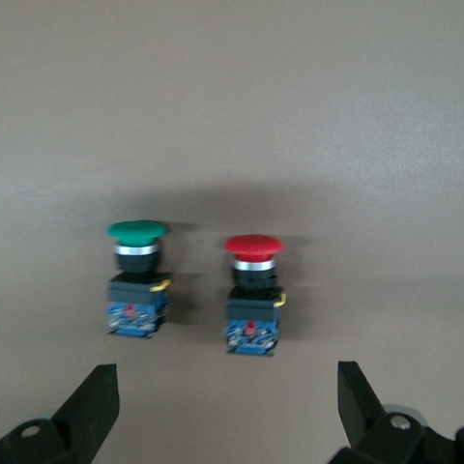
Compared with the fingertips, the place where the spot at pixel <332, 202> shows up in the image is higher.
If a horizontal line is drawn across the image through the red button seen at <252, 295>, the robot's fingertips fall below it.
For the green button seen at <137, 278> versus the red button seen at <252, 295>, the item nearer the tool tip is the red button.
